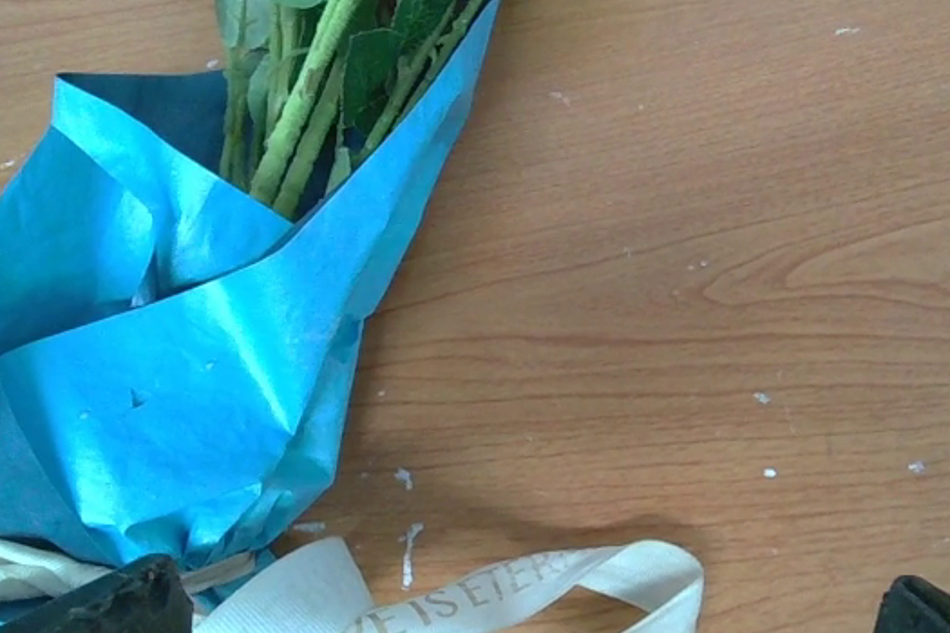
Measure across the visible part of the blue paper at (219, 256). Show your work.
Actual size ≈ 9.7 cm
Opposite edges: (14, 180), (370, 313)
Size in the image = √((370 − 14)² + (313 − 180)²) = 380 px
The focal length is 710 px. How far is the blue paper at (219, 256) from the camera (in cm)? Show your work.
Depth = focal length × actual size ÷ size in the image = 710 × 9.7 ÷ 380 = 18.1 cm
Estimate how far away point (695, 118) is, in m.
0.25
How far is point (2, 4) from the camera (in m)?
0.31
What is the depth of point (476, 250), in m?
0.25
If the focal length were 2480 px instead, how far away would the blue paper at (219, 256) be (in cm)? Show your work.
Depth = focal length × actual size ÷ size in the image = 2480 × 9.7 ÷ 380 = 63.3 cm
